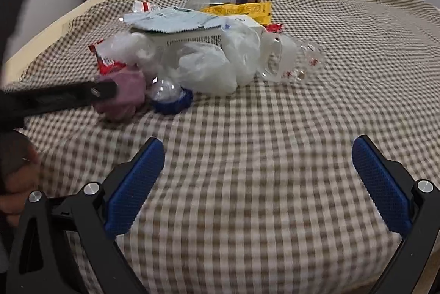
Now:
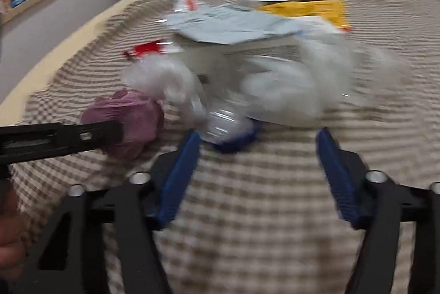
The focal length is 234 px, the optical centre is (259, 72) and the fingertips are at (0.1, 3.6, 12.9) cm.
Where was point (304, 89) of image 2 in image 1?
[221, 65]
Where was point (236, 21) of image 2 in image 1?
[179, 18]
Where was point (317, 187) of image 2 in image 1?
[232, 137]
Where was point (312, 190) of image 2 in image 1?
[229, 140]
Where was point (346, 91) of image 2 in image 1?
[260, 70]
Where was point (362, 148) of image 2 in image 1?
[270, 112]
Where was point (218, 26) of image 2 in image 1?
[165, 22]
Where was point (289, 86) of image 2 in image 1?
[210, 63]
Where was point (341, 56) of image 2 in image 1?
[254, 43]
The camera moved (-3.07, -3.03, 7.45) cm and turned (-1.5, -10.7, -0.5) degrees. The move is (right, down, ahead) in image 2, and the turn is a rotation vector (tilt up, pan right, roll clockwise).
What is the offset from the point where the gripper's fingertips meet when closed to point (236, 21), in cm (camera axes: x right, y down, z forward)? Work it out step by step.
In image 1: (179, 18)
Lens distortion: too large to triangulate
Depth by eye ~ 26.1 cm
Right of the camera = (x - centre x) * depth / focal length = (236 - 259) * 26.1 / 234 = -2.6 cm
Down from the camera = (y - centre y) * depth / focal length = (21 - 72) * 26.1 / 234 = -5.7 cm
From the fingertips = (right, down, depth) - fingertips = (-2.6, -5.7, 26.1) - (0.1, 3.6, 12.9) = (-2.7, -9.3, 13.2) cm
Between the fingers? no
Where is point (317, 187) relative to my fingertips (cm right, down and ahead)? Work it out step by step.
In image 1: (232, 137)
Lens distortion: too large to triangulate
Depth by eye ~ 17.0 cm
Right of the camera ~ 4.7 cm
Down from the camera ~ 9.4 cm
From the fingertips = (right, down, depth) - fingertips = (4.7, 9.4, 17.0) - (0.1, 3.6, 12.9) = (4.6, 5.8, 4.1) cm
Between the fingers? no
